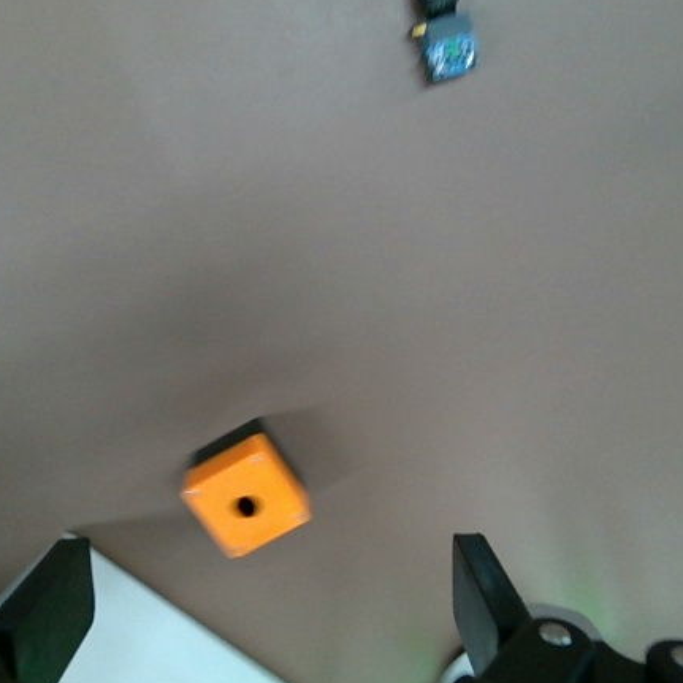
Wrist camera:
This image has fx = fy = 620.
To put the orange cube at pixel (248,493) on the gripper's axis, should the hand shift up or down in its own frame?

down

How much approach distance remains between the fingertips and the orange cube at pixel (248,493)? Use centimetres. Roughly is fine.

around 32 cm

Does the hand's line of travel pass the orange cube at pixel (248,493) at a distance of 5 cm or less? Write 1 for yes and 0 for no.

0

